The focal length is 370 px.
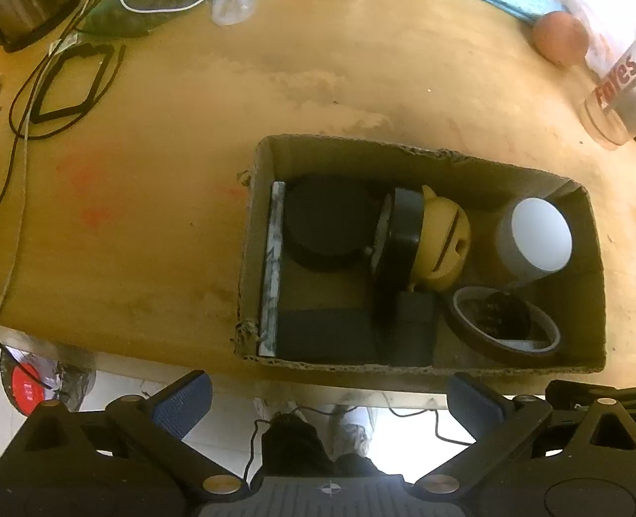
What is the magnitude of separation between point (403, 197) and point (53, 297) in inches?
11.01

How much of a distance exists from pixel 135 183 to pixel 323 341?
0.202 meters

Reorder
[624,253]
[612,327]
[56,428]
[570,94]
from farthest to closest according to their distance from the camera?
1. [570,94]
2. [624,253]
3. [612,327]
4. [56,428]

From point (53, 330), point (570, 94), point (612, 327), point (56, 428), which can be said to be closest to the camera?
point (56, 428)

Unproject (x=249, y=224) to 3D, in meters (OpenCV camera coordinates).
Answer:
(-0.037, -0.019, 0.195)

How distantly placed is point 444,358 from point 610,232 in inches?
9.57

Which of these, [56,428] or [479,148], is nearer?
[56,428]

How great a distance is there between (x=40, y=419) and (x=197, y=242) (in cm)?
20.6

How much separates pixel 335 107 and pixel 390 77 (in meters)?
0.071

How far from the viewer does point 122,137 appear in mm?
293

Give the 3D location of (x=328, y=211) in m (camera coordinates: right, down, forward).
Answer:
(0.007, -0.029, 0.231)

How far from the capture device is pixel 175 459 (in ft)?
0.212

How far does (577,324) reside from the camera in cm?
20.8

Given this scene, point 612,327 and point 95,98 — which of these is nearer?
point 612,327

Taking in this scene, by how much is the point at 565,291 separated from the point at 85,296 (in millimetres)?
367

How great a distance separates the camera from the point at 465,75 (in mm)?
336

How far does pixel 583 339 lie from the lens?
7.85 inches

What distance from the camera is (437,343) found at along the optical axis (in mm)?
249

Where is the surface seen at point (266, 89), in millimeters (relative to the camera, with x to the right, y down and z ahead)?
(-48, -156, 312)

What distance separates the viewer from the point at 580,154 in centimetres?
32.1

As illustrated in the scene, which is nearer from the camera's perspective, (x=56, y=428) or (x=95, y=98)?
(x=56, y=428)

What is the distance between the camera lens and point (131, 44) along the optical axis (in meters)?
0.330

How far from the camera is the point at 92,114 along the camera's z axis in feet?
0.984
